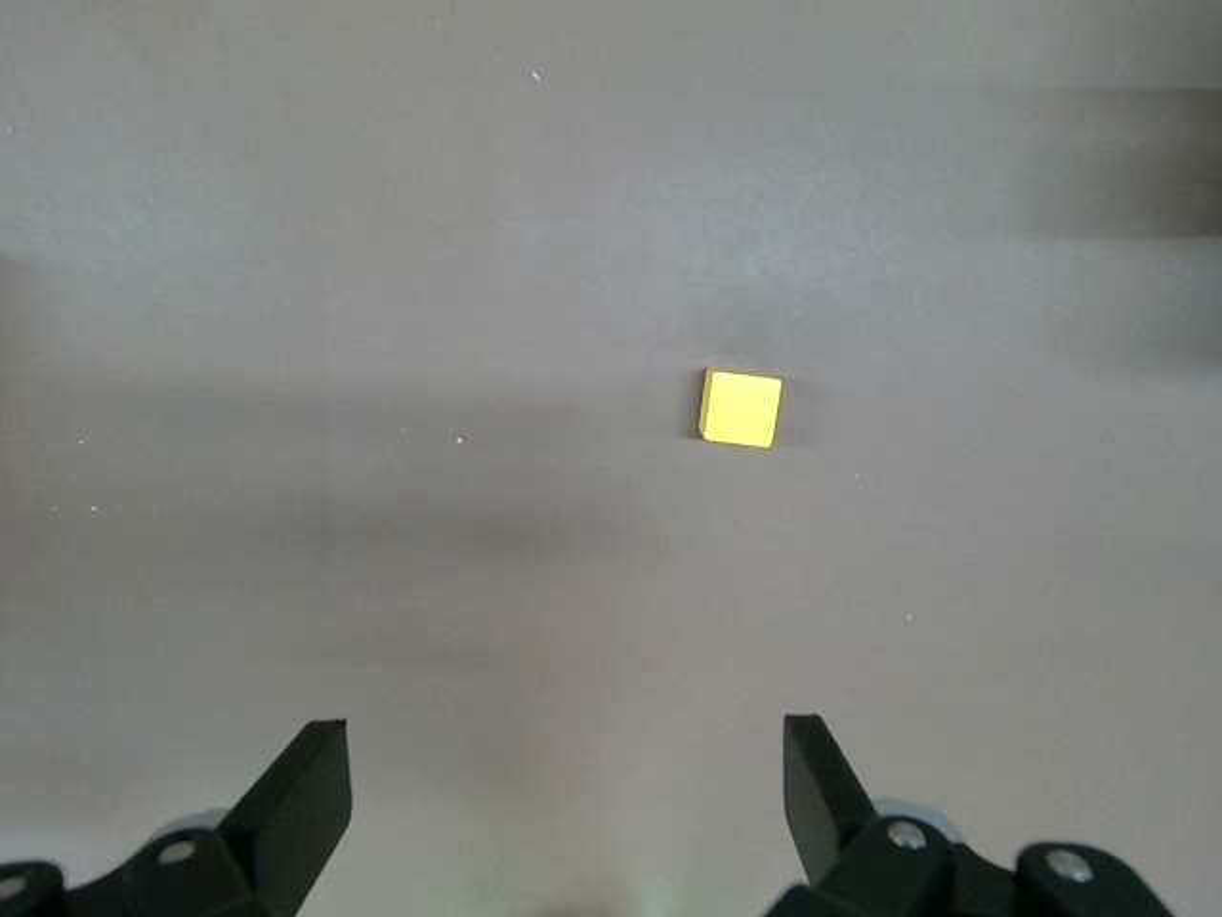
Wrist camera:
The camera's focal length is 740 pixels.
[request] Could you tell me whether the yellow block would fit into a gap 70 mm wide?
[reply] Yes
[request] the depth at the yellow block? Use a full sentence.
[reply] In camera coordinates, the yellow block has a depth of 530 mm.
